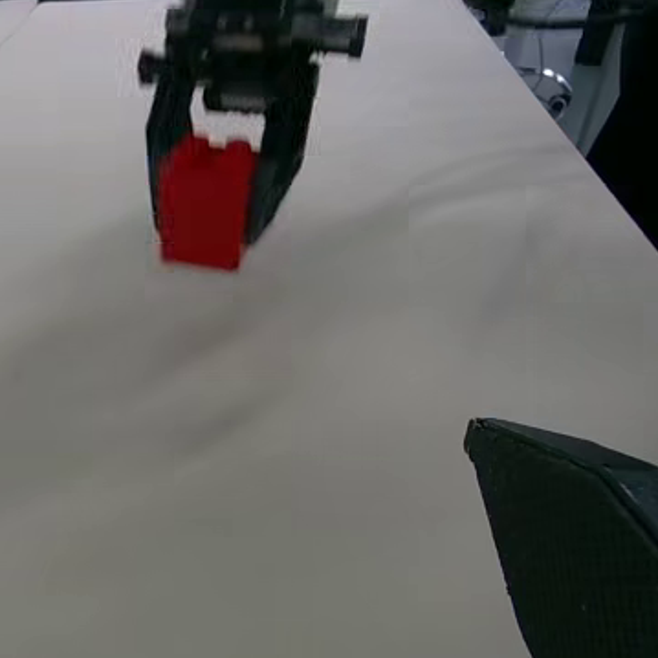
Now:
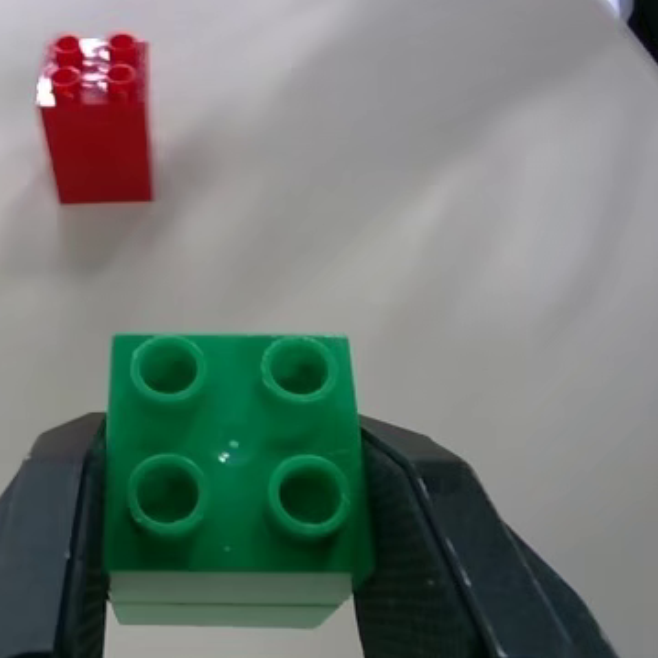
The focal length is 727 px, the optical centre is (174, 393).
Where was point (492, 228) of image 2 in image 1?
[498, 368]
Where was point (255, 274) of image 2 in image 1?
[284, 377]
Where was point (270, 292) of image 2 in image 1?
[294, 391]
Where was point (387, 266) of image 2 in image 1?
[398, 384]
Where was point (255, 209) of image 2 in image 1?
[296, 333]
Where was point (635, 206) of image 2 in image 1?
[634, 366]
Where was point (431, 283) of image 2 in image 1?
[435, 401]
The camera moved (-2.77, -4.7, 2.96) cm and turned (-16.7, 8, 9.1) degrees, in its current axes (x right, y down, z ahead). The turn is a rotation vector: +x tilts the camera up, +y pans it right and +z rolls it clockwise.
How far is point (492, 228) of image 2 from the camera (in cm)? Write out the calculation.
Same point in image 1: (498, 368)
Lens distortion: small
Without the rotation = (498, 368) rotated by (16.7, -8, -9.1) degrees = (374, 110)
Disparity in x = 374 - 492 = -118 px
Pixels from centre = 374 - 174 = 200 px
Depth = (focal length · move right - pixels from centre · move ahead) / disparity = (727 · (-2.77) - 200 · 2.96) / (-118) = (-2013.79 - 592) / (-118) = -2605.79 / (-118) = 22.1 cm
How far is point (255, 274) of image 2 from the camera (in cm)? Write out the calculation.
Same point in image 1: (284, 377)
Lens distortion: small
Without the rotation = (284, 377) rotated by (16.7, -8, -9.1) degrees = (163, 149)
Disparity in y = 149 - 274 = -125 px
Pixels from centre = 149 - 393 = -244 px
Depth = (focal length · move down - pixels from centre · move ahead) / disparity = (727 · (-4.7) - (-244) · 2.96) / (-125) = (-3416.9 - (-722.24)) / (-125) = -2694.66 / (-125) = 21.6 cm
